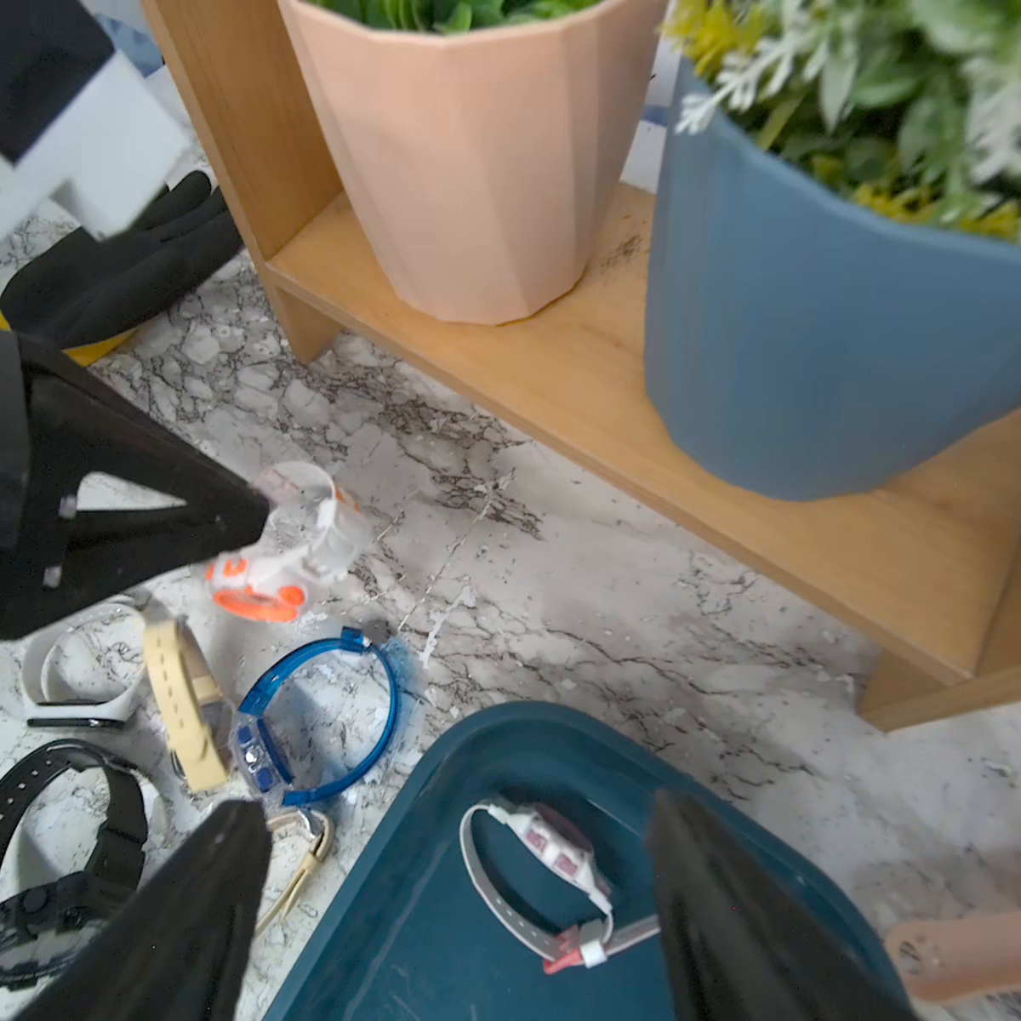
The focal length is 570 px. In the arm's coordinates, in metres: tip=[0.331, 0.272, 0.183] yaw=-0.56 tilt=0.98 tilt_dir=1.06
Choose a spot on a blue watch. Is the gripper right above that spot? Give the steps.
Blue watch: pixel (257, 753)
Where the gripper would land: (469, 845)
Error right in the picture ≈ -0.087 m
Error up in the picture ≈ 0.030 m
Picture right, in the arm's axes = (cos(yaw), sin(yaw)) = (cos(-0.56), sin(-0.56)) = (0.847, -0.531)
Picture up, in the arm's axes = (-sin(yaw), cos(yaw)) = (0.531, 0.847)
Move = error right × picture right + error up × picture up = -0.087 × (0.847, -0.531) + 0.030 × (0.531, 0.847) = (-0.058, 0.072) m
Goal = tip + move = (0.331, 0.272) + (-0.058, 0.072) = (0.273, 0.344) m
Distance to move = √((-0.058)² + 0.072²) = 0.092 m
Lined up (within 0.02 m)? 0.092 ≥ 0.02, so no
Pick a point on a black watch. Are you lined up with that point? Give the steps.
Black watch: pixel (13, 941)
Where the gripper would land: (469, 845)
Error right in the picture ≈ -0.162 m
Error up in the picture ≈ -0.030 m
Picture right, in the arm's axes = (cos(yaw), sin(yaw)) = (cos(-0.56), sin(-0.56)) = (0.847, -0.531)
Picture up, in the arm's axes = (-sin(yaw), cos(yaw)) = (0.531, 0.847)
Move = error right × picture right + error up × picture up = -0.162 × (0.847, -0.531) + (-0.030) × (0.531, 0.847) = (-0.153, 0.061) m
Goal = tip + move = (0.331, 0.272) + (-0.153, 0.061) = (0.178, 0.333) m
Distance to move = √((-0.153)² + 0.061²) = 0.165 m
Lined up (within 0.02 m)? 0.165 ≥ 0.02, so no
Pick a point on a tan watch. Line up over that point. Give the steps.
Tan watch: pixel (177, 668)
Where the gripper would land: (469, 845)
Error right in the picture ≈ -0.111 m
Error up in the picture ≈ 0.054 m
Picture right, in the arm's axes = (cos(yaw), sin(yaw)) = (cos(-0.56), sin(-0.56)) = (0.847, -0.531)
Picture up, in the arm's axes = (-sin(yaw), cos(yaw)) = (0.531, 0.847)
Move = error right × picture right + error up × picture up = -0.111 × (0.847, -0.531) + 0.054 × (0.531, 0.847) = (-0.065, 0.105) m
Goal = tip + move = (0.331, 0.272) + (-0.065, 0.105) = (0.266, 0.377) m
Distance to move = √((-0.065)² + 0.105²) = 0.123 m
Already lined up (within 0.02 m)? 0.123 ≥ 0.02, so no
